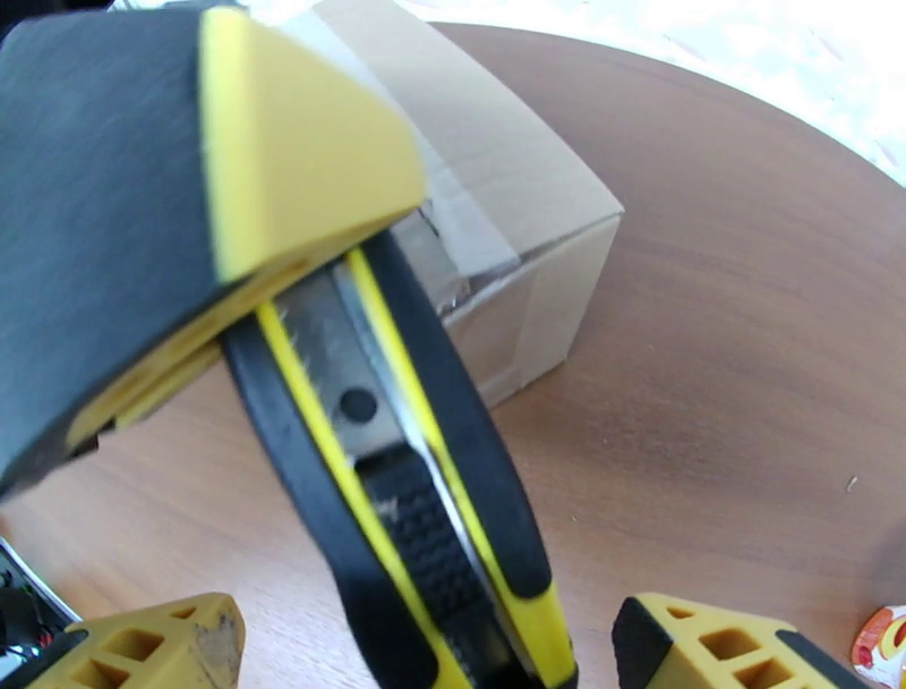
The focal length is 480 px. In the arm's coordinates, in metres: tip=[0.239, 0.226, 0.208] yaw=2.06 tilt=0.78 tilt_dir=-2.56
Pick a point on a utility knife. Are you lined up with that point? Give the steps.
Utility knife: pixel (391, 441)
Going straight down, the gripper lands at: (448, 616)
Offset right in the picture ≈ -0.006 m
Offset up in the picture ≈ 0.031 m
Picture right, in the arm's axes = (cos(yaw), sin(yaw)) = (cos(2.06), sin(2.06)) = (-0.470, 0.883)
Picture up, in the arm's axes = (-sin(yaw), cos(yaw)) = (-0.883, -0.470)
Move = offset right × picture right + offset up × picture up = -0.006 × (-0.470, 0.883) + 0.031 × (-0.883, -0.470) = (-0.025, -0.020) m
Goal = tip + move = (0.239, 0.226) + (-0.025, -0.020) = (0.214, 0.206) m
Length of the move = √((-0.025)² + (-0.020)²) = 0.032 m
Lined up (within 0.02 m)? 0.032 ≥ 0.02, so no
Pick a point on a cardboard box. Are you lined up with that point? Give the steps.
Cardboard box: pixel (515, 198)
Going straight down, the gripper lands at: (448, 616)
Offset right in the picture ≈ 0.022 m
Offset up in the picture ≈ 0.121 m
Picture right, in the arm's axes = (cos(yaw), sin(yaw)) = (cos(2.06), sin(2.06)) = (-0.470, 0.883)
Picture up, in the arm's axes = (-sin(yaw), cos(yaw)) = (-0.883, -0.470)
Move = offset right × picture right + offset up × picture up = 0.022 × (-0.470, 0.883) + 0.121 × (-0.883, -0.470) = (-0.117, -0.037) m
Goal = tip + move = (0.239, 0.226) + (-0.117, -0.037) = (0.122, 0.189) m
Length of the move = √((-0.117)² + (-0.037)²) = 0.123 m
Lined up (within 0.02 m)? 0.123 ≥ 0.02, so no
